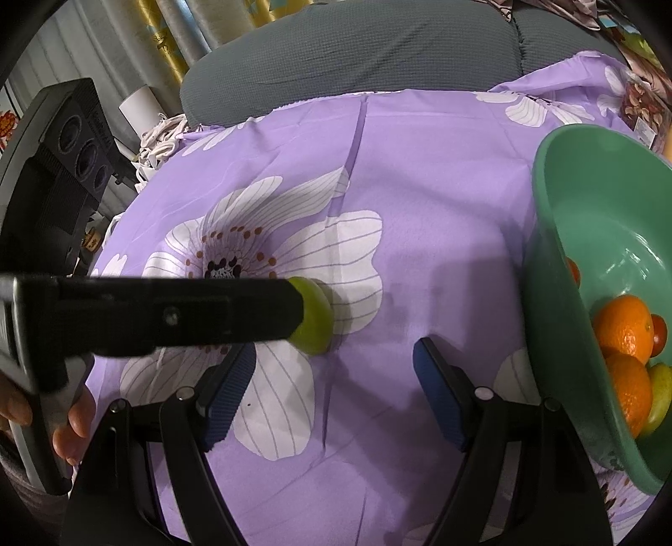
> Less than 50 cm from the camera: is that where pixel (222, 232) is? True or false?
true
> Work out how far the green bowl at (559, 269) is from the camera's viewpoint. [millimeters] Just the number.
56
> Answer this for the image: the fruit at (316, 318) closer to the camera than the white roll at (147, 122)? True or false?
true
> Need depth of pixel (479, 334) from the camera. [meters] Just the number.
0.098
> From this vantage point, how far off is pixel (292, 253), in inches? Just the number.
6.4
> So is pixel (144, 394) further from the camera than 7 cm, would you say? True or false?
true
